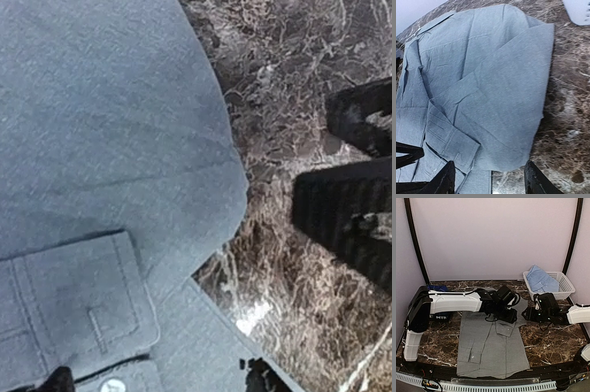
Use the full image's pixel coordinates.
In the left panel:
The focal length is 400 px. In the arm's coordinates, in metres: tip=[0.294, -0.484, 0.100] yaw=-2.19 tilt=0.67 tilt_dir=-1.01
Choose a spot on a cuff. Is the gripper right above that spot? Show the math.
Cuff: at (26, 311)
Spot straight below the gripper: (117, 335)
Gap right in the picture: about -0.037 m
Gap up in the picture: about 0.011 m
Picture right, in the arm's axes = (cos(yaw), sin(yaw)) = (cos(-2.19), sin(-2.19)) = (-0.580, -0.814)
Picture up, in the arm's axes = (-sin(yaw), cos(yaw)) = (0.814, -0.580)
Move = gap right * picture right + gap up * picture up = -0.037 * (-0.580, -0.814) + 0.011 * (0.814, -0.580) = (0.030, 0.024) m
Target = tip + move = (0.294, -0.484) + (0.030, 0.024) = (0.324, -0.460) m
Distance to move = sqrt(0.030^2 + 0.024^2) = 0.038 m
Lined up (within 0.02 m)? 0.038 >= 0.02, so no
